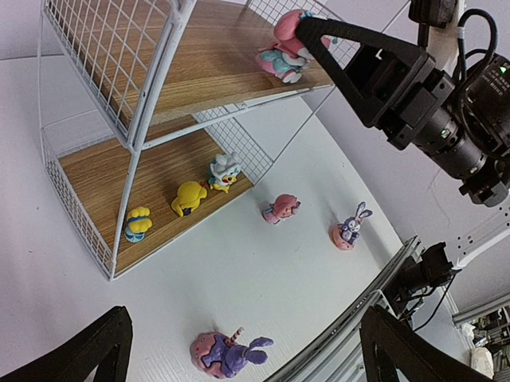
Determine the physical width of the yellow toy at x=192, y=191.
roughly 3.5 cm
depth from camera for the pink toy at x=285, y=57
roughly 17.5 cm
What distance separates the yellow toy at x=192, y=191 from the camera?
roughly 35.3 cm
